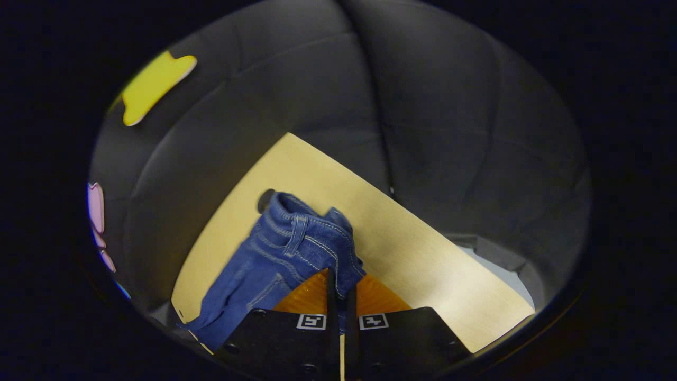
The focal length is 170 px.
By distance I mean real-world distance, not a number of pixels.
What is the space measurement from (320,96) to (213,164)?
10.66 inches

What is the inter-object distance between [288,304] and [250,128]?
0.328m

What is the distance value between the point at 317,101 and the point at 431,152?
298 millimetres

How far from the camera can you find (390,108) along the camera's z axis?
1.055ft

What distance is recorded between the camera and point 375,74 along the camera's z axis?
0.261m

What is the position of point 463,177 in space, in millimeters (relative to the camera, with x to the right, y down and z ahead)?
(331, -52, 366)

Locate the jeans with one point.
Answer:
(285, 248)

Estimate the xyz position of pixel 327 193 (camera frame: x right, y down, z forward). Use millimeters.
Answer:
(-17, -1, 231)

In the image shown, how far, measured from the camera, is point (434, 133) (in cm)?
31.5

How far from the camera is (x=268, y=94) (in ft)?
0.791

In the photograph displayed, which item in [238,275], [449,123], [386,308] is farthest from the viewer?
[449,123]

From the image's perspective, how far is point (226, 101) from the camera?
0.194m

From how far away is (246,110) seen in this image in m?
0.239

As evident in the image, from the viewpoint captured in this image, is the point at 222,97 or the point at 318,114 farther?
the point at 318,114

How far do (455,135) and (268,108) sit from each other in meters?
0.393

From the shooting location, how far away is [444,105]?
24.7cm

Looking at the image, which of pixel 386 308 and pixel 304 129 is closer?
pixel 386 308

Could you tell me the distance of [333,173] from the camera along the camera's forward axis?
24.4 centimetres
